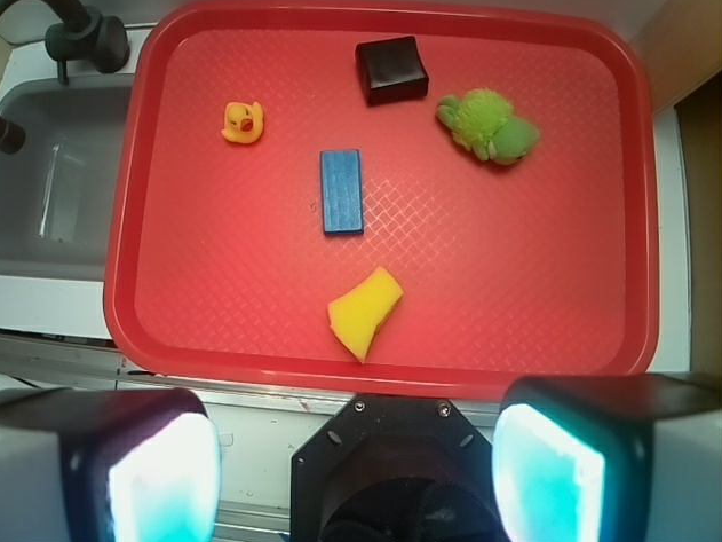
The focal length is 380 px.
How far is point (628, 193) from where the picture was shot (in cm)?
30.4

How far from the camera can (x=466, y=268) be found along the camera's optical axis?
0.299m

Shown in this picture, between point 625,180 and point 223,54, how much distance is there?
0.355 metres

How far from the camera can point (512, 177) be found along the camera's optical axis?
308mm

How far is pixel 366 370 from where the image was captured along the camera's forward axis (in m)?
0.283

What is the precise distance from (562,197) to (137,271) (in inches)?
13.74

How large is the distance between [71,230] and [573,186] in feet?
1.404

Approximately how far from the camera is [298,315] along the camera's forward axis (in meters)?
0.292

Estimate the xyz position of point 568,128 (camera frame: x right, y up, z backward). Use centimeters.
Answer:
(17.3, 11.8, -31.2)

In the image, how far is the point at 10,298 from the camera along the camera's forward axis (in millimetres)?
299

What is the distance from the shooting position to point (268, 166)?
303 millimetres

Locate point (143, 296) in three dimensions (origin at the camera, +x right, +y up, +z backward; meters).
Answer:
(-0.174, -0.020, -0.290)

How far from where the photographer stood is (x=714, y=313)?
28.2 cm

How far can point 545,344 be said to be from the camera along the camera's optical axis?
294 millimetres

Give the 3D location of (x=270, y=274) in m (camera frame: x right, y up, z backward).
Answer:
(-0.071, -0.003, -0.294)

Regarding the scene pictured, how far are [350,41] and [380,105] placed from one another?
2.58 inches

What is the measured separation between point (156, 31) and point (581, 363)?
0.450 metres

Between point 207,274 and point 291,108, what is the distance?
152 mm
